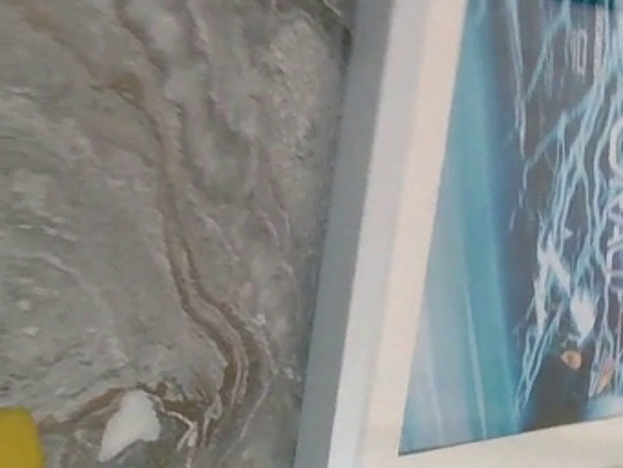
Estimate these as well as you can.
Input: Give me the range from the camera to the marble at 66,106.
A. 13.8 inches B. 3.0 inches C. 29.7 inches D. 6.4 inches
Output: D
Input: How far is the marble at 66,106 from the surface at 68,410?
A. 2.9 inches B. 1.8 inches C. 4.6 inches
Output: A
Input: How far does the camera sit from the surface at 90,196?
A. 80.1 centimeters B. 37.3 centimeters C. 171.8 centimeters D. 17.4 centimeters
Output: D
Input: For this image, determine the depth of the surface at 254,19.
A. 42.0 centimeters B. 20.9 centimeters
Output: B
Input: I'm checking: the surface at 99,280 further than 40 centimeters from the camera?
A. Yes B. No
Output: B
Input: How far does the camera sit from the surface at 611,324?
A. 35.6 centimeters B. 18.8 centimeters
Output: A
